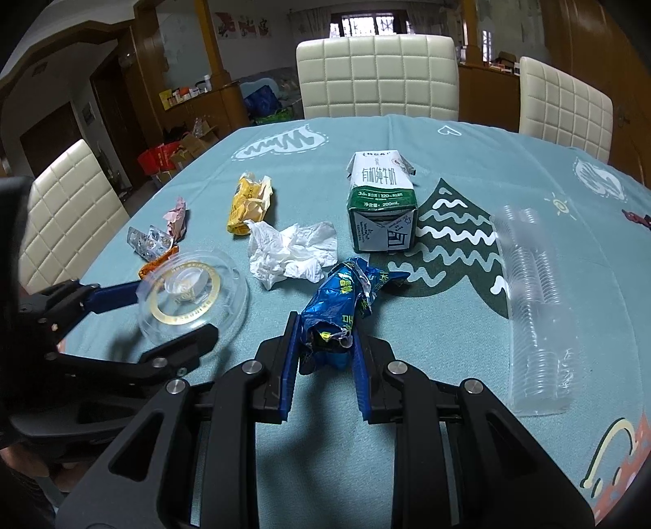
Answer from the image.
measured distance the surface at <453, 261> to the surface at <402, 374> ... 4.7 inches.
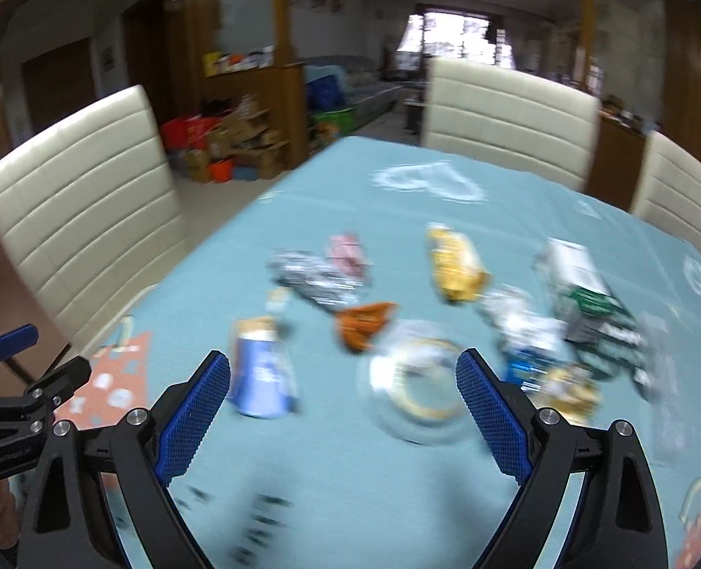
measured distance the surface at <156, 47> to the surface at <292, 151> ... 81.6 inches.
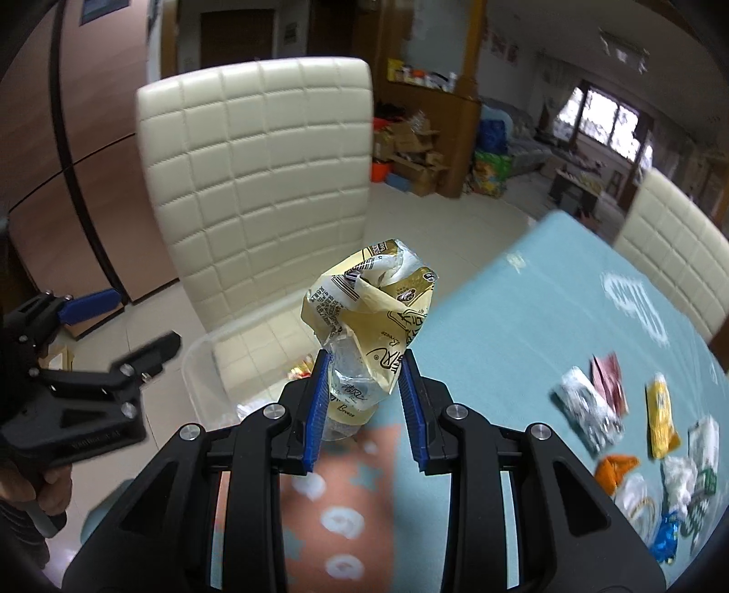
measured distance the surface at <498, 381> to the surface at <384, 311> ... 5.2 inches.
